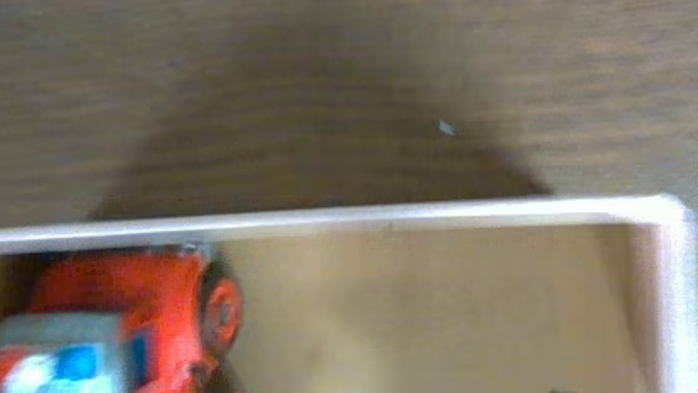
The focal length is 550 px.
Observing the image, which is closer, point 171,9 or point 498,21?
point 498,21

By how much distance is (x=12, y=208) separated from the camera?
0.767 ft

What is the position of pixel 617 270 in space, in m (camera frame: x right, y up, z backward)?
(0.096, -0.026, -0.191)

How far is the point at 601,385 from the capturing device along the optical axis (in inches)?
7.53

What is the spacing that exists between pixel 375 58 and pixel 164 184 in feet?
0.317

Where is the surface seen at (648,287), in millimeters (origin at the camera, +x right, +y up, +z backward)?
(106, -32, -189)

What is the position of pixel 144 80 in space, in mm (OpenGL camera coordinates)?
(-82, 46, -222)

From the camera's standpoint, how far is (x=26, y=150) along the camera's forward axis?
0.232m

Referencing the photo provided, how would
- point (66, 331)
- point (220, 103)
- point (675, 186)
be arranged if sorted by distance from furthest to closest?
1. point (220, 103)
2. point (675, 186)
3. point (66, 331)

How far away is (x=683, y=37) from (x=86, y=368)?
21.5cm

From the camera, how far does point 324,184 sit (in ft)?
0.686

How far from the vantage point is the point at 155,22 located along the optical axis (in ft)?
0.727

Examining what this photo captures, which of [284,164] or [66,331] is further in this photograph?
[284,164]

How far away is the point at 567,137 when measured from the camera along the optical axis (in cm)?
19.4

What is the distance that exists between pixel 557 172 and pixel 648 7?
0.210 ft

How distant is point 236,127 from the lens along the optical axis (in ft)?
0.706

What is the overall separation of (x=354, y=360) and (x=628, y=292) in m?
0.102

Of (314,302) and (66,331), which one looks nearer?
(66,331)

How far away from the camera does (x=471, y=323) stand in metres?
0.198

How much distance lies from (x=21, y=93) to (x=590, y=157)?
0.228m

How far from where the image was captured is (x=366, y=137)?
0.206m

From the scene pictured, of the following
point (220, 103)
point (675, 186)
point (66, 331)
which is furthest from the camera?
point (220, 103)

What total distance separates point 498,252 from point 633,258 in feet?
0.154
